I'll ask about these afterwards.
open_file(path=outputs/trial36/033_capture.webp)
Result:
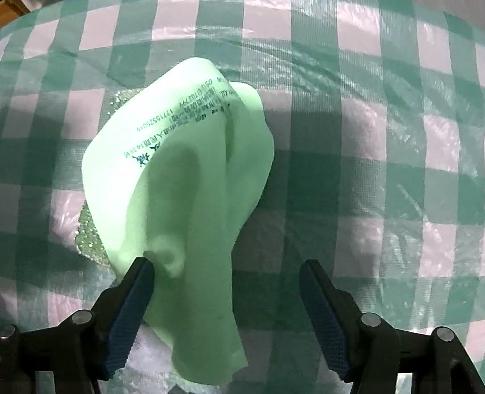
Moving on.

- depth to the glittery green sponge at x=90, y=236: 5.9 in
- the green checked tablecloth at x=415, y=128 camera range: 5.8 in
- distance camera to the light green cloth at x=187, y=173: 4.3 in
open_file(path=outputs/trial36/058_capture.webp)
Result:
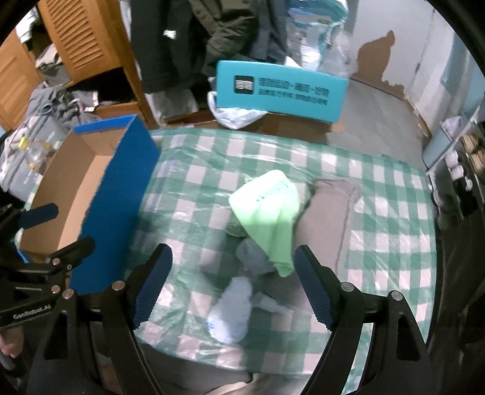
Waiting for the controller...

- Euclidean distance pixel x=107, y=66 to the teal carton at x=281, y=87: 27.8 in
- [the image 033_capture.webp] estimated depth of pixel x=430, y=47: 5.5 in
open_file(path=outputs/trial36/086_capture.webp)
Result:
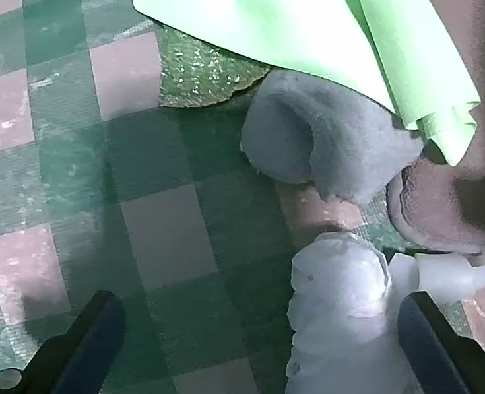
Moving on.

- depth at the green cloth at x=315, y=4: 5.2 in
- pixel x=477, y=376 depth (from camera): 2.7 in
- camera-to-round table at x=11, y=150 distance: 5.8 in
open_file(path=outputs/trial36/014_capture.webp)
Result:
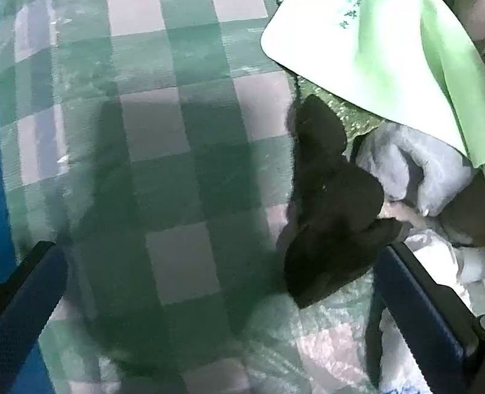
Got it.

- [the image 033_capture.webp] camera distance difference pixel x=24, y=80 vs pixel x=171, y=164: 1.6 in
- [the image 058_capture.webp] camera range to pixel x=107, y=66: 19.7 in
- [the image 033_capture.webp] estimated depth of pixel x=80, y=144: 6.1 in
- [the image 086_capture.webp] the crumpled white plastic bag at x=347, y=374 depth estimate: 4.3 in
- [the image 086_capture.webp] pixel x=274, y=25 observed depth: 5.3 in
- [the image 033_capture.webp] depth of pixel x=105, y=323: 2.7 in
